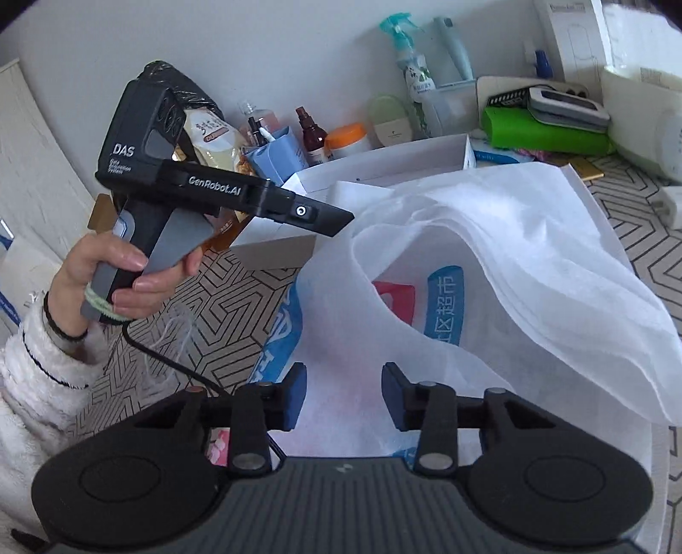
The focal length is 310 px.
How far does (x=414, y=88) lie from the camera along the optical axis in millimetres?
372

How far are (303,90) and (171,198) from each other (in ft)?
1.321

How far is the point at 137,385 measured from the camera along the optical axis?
31.9 cm

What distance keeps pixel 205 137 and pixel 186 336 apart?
0.895 ft

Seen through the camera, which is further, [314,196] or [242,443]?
[314,196]

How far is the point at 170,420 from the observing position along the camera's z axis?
7.1 cm

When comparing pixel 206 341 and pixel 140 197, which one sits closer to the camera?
pixel 140 197

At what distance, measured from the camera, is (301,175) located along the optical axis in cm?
45.4

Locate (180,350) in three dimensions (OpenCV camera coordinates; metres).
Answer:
(-0.186, 0.065, 0.329)

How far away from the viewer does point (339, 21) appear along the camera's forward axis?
350 millimetres

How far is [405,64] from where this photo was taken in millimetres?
353

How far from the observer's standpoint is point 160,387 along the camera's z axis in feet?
0.974

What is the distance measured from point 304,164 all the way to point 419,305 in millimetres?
372

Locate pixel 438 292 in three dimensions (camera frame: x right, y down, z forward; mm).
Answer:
(64, -1, 208)

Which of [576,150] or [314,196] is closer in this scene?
[576,150]

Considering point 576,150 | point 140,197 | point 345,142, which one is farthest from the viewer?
point 345,142

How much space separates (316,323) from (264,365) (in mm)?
49

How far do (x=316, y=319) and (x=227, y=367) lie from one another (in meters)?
0.118

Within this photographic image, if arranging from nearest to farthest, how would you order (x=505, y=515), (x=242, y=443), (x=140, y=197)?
(x=505, y=515)
(x=242, y=443)
(x=140, y=197)

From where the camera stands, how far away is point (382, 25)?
0.325 meters

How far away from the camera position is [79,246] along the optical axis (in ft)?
0.565

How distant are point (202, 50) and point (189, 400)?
2.091 ft

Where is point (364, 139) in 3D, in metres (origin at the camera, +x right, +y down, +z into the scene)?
(0.035, -0.245, 0.465)
